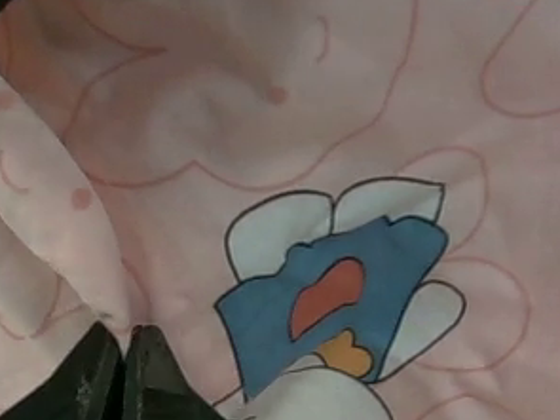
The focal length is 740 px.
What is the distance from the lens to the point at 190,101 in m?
0.165

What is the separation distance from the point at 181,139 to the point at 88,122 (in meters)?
0.022

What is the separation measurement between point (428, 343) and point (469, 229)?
0.097 ft

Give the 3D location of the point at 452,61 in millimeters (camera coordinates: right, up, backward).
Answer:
(37, 33, -172)

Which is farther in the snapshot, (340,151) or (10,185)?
(340,151)

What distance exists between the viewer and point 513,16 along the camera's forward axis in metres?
0.171

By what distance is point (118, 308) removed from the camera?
0.136m

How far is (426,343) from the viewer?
0.612 feet

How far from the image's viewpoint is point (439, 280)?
186 mm

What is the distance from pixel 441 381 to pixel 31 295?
0.104m

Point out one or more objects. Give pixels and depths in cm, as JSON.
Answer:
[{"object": "pillowcase", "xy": [302, 40], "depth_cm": 16.4}]

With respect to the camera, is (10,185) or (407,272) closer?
(10,185)

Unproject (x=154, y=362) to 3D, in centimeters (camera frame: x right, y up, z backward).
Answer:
(-2.0, -2.4, -11.2)

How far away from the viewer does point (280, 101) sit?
16.7 centimetres

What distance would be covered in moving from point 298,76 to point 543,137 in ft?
0.196

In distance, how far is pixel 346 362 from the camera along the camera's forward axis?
184mm

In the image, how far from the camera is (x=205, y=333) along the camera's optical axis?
16.9 cm
